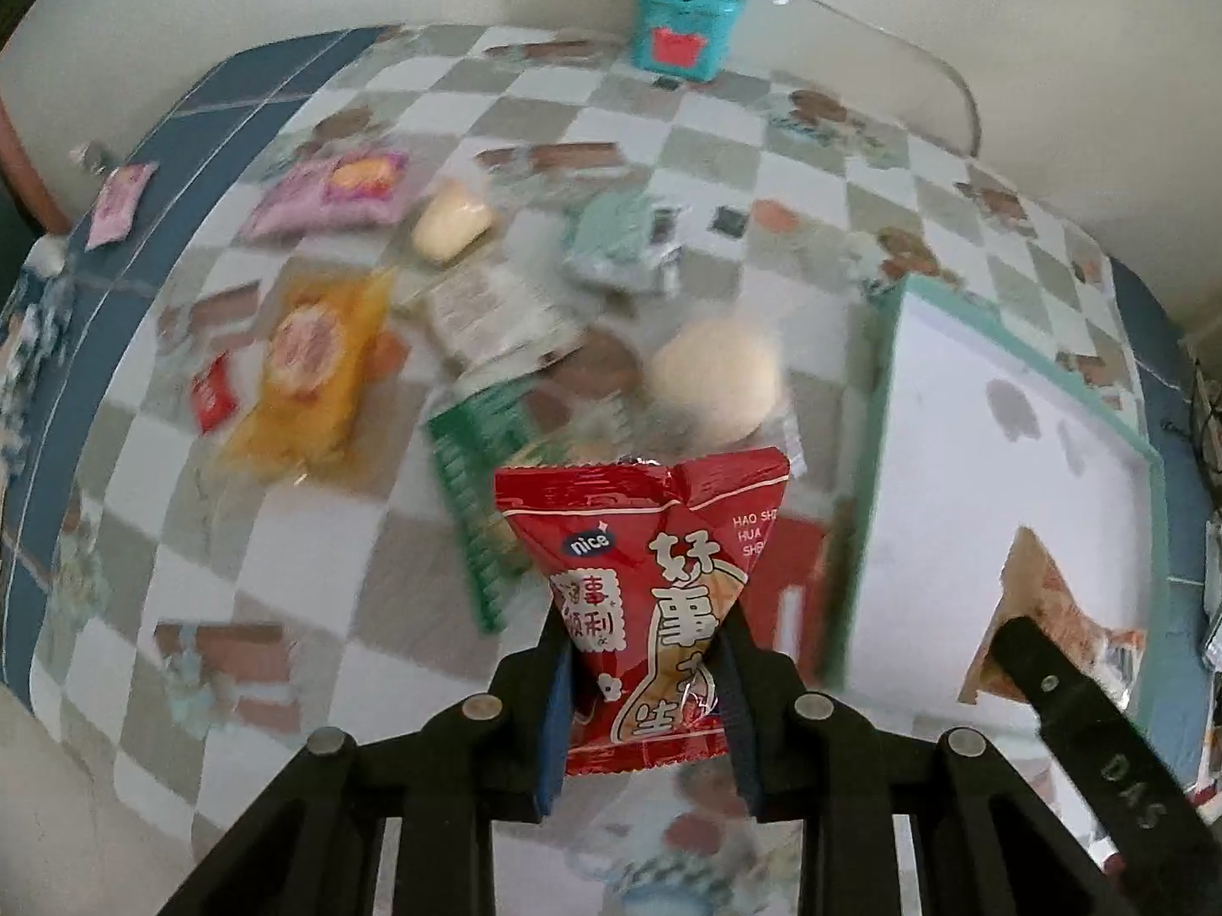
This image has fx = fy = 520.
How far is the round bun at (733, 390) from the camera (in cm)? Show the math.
Real size ≈ 5.2 cm
Endpoints: (679, 332), (763, 423)
Size in pixels = √((763 - 679)² + (423 - 332)²) = 124 px
Distance = focal length · real size / size in pixels = 520 · 5.2 / 124 = 21.8 cm
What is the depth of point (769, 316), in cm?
26.0
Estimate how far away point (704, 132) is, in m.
0.304
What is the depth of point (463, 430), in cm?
19.5
